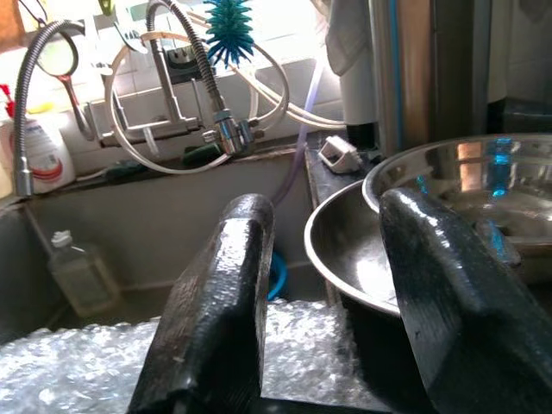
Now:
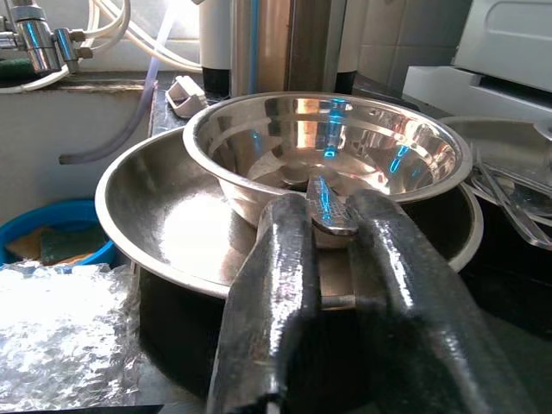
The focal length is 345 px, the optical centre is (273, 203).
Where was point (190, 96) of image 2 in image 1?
[343, 153]
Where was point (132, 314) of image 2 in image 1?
[349, 340]
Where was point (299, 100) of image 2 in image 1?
[459, 146]
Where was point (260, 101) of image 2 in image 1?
[421, 153]
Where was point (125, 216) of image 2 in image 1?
[326, 263]
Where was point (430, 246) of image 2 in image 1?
on the gripper
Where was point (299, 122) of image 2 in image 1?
[461, 167]
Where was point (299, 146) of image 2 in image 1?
[464, 189]
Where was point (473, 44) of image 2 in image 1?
out of view
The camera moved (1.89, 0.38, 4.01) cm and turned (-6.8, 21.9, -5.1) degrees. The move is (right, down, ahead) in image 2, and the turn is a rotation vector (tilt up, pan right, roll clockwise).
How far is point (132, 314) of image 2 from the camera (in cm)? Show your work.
In image 1: (349, 340)
Lens distortion: small
With the camera's turn undone = (349, 340) rotated by (6.8, -21.9, 5.1) degrees = (205, 294)
Shift in x = 205 - 132 = 73 px
Pixels from centre = 205 - 273 = -68 px
Depth = (focal length * move right - pixels from centre * move ahead) / shift = (345 * 1.89 - (-68) * 4.01) / 73 = (652.05 - (-272.68)) / 73 = 924.73 / 73 = 12.7 cm
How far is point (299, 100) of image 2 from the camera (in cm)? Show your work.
In image 1: (459, 146)
Lens distortion: small
With the camera's turn undone = (459, 146) rotated by (6.8, -21.9, 5.1) degrees = (320, 122)
Shift in y = 122 - 100 = 22 px
Pixels from centre = 122 - 203 = -81 px
Depth = (focal length * move down - pixels from centre * move ahead) / shift = (345 * 0.38 - (-81) * 4.01) / 22 = (131.1 - (-324.81)) / 22 = 455.91 / 22 = 20.7 cm
